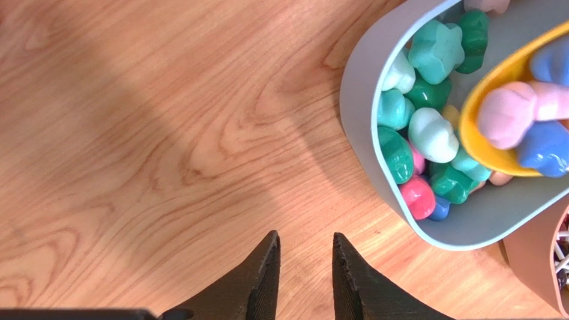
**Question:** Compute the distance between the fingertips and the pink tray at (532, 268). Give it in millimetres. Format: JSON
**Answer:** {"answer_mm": 134}

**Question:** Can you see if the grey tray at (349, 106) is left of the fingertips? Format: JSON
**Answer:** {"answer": false}

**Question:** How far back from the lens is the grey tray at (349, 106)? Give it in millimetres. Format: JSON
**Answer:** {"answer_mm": 151}

